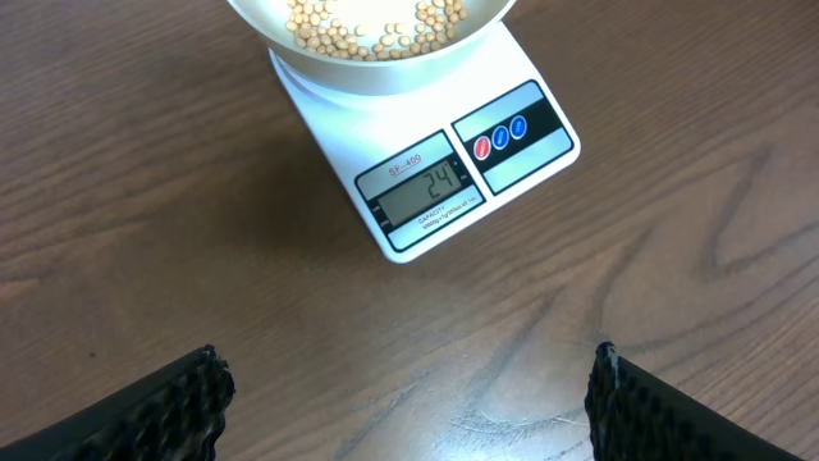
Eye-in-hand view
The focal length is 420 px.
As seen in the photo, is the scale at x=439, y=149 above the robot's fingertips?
yes
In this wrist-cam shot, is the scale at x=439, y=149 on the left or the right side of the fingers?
right
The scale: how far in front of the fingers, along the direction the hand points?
around 192mm
